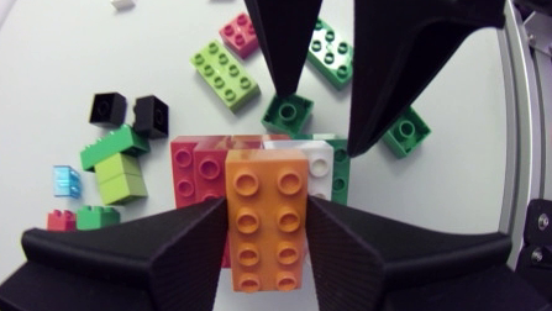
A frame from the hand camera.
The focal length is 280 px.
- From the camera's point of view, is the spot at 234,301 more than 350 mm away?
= nope
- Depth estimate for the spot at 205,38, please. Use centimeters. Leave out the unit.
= 25.6
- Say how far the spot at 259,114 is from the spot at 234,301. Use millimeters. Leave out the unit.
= 163
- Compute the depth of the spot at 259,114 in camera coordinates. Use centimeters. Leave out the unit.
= 23.7
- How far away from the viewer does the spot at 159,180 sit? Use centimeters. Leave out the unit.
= 23.7
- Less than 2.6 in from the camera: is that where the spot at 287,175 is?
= nope
